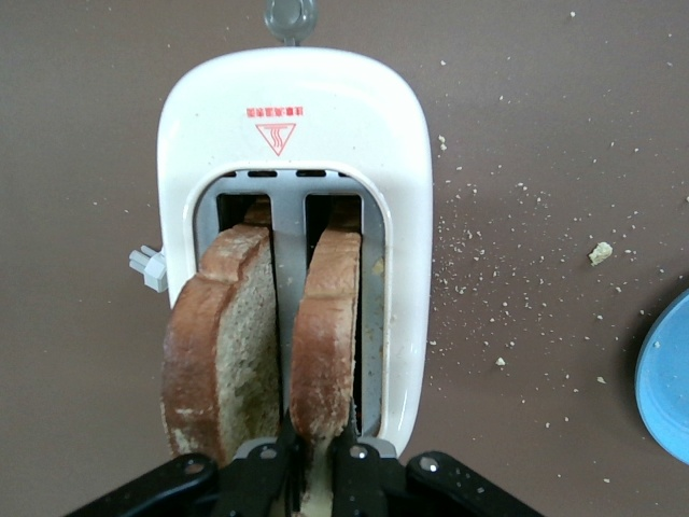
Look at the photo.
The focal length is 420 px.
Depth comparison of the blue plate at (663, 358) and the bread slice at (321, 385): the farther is the blue plate.
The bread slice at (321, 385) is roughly 0.8 in across.
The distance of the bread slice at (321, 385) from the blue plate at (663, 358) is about 13.8 in.
